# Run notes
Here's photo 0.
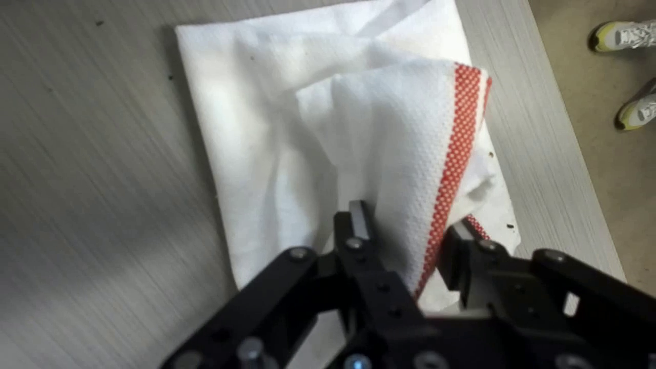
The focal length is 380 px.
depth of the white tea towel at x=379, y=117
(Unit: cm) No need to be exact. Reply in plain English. The camera is separated from the white tea towel at x=379, y=117 by 13 centimeters.
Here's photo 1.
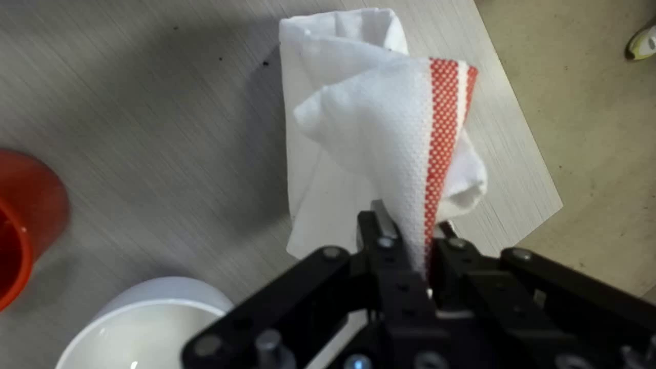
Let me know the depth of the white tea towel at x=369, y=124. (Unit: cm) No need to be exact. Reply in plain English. The distance between the camera and the white tea towel at x=369, y=124 comes out to 13 centimeters.
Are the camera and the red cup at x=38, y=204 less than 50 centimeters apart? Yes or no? yes
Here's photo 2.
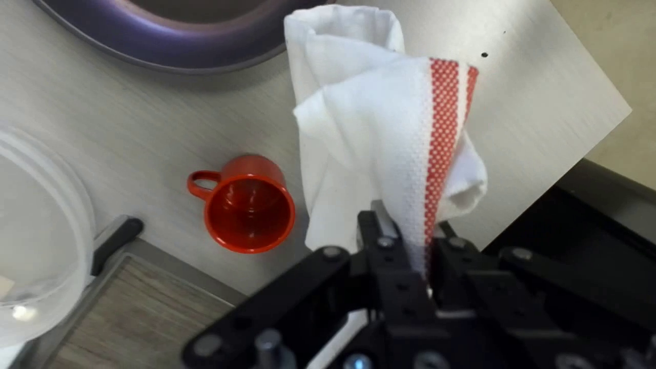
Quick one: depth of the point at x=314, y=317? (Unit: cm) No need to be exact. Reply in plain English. The camera is separated from the point at x=314, y=317 by 11 centimeters.
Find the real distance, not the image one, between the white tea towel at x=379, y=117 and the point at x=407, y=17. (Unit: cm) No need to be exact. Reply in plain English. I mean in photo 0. The distance separating the white tea towel at x=379, y=117 and the point at x=407, y=17 is roughly 9 centimeters.
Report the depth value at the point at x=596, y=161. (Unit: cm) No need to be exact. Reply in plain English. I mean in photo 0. Measured from the camera, the point at x=596, y=161 is 152 centimeters away.
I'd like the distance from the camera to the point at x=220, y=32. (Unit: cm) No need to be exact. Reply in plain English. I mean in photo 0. Relative to the camera, the point at x=220, y=32 sits at a depth of 16 centimeters.
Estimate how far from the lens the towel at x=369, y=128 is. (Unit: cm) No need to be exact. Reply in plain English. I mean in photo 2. The towel at x=369, y=128 is at a depth of 14 centimeters.
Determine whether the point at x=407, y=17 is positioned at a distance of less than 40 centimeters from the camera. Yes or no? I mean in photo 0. yes
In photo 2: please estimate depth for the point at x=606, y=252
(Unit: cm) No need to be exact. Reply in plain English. Along the camera's viewing axis, the point at x=606, y=252 is 53 centimeters out.
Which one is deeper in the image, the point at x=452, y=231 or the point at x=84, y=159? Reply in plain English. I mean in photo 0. Of the point at x=84, y=159 and the point at x=452, y=231, the one with the larger depth is the point at x=84, y=159.
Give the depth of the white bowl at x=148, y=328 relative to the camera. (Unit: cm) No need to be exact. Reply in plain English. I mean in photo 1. Seen from the camera, the white bowl at x=148, y=328 lies at a depth of 30 centimeters.
